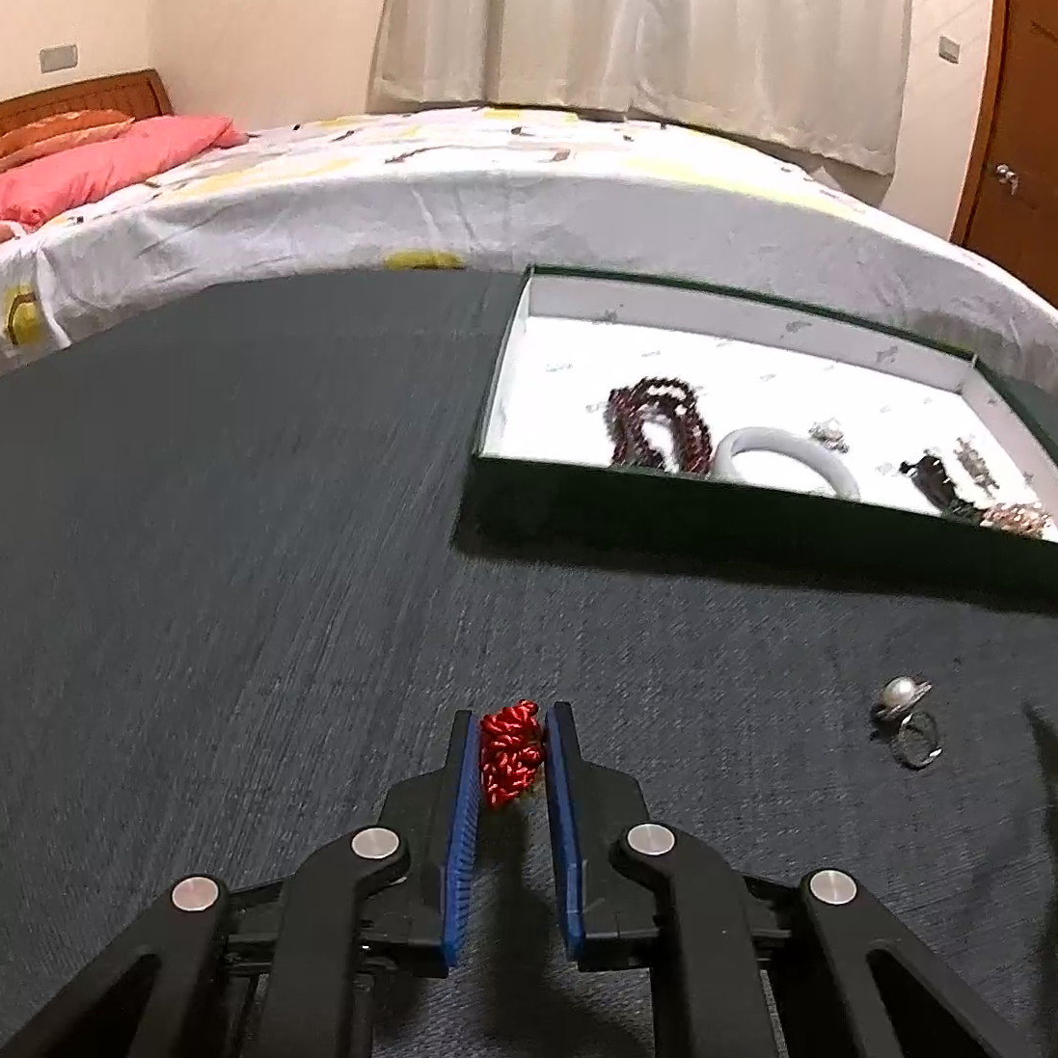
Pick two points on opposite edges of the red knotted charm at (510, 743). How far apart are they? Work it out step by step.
True size ≈ 1.9 cm
Edges: (508, 707), (514, 798)
Size in pixels = sqrt((514 - 508)^2 + (798 - 707)^2) = 91 px
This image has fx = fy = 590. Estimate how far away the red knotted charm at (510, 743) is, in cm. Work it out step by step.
Depth = focal length * true size / size in pixels = 590 * 1.9 / 91 = 12.3 cm
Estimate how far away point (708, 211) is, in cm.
45.0
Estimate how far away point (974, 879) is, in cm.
12.1
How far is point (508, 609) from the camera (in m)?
0.189
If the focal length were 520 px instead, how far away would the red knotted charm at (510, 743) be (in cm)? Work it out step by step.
Depth = focal length * true size / size in pixels = 520 * 1.9 / 91 = 10.9 cm
